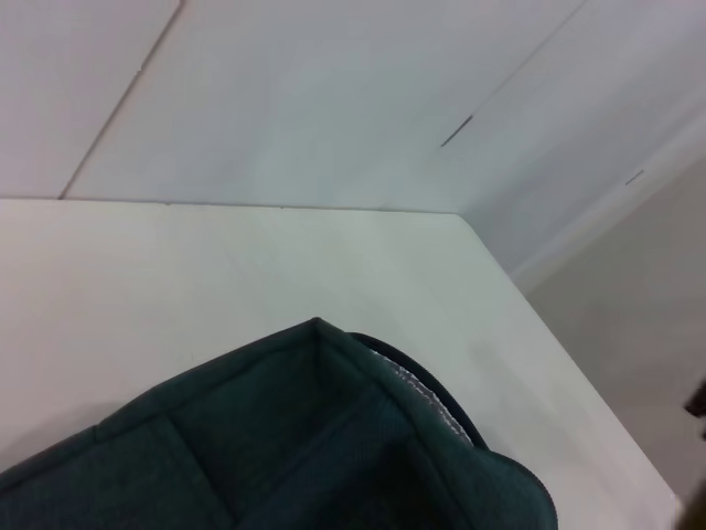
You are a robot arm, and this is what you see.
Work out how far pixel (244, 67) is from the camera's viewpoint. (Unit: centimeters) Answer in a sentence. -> Relative to the camera, pixel (244, 67) sits at a depth of 42.0 centimeters.
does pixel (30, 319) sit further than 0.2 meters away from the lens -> Yes.
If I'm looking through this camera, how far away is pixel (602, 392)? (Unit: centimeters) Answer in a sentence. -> The distance from the camera to pixel (602, 392) is 143.8 centimeters.
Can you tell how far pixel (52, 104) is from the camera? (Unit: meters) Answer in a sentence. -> From the lens, pixel (52, 104) is about 0.365 meters away.
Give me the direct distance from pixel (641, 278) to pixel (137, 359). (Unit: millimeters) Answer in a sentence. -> As the crow flies, pixel (641, 278) to pixel (137, 359) is 1245 millimeters.
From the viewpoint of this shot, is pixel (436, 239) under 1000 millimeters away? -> Yes.
